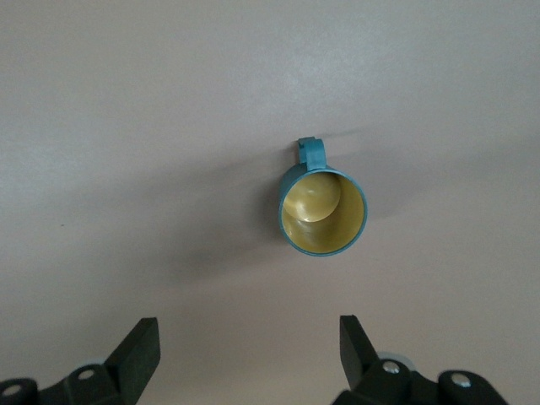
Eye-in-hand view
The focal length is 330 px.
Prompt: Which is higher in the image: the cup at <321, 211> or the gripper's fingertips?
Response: The cup at <321, 211>

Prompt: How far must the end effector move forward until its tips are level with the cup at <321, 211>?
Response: 23.1 centimeters

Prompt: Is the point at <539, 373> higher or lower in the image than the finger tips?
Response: Lower

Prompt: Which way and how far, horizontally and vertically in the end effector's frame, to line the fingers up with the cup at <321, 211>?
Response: Right 7.2 centimeters / up 2.4 centimeters

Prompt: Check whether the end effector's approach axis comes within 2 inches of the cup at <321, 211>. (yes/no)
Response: No

